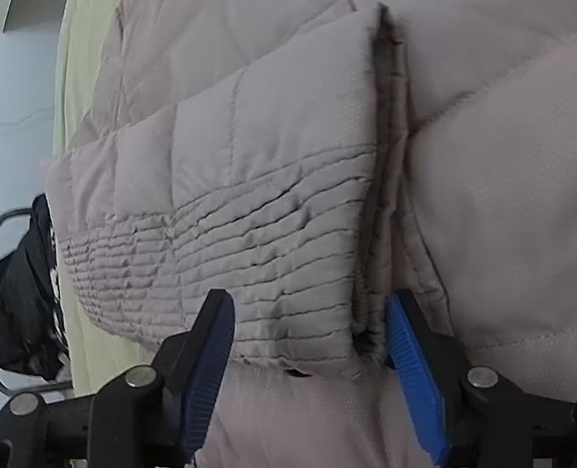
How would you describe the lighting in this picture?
Soft and fairly even
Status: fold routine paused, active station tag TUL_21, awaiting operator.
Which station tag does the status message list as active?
The active station tag is TUL_21.
I want to know how far the spot at (x=523, y=383) is from the camera. Measure in cm. Reply in plain English.
The camera is 9.9cm from the spot at (x=523, y=383).
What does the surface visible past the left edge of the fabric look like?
It is a pale yellow-green surface.
Ranking the spot at (x=389, y=283) and the spot at (x=84, y=324) by distance from the camera, which comes out farther? Reply in plain English.
The spot at (x=84, y=324) is deeper.
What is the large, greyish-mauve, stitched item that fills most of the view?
A padded jacket or similar garment
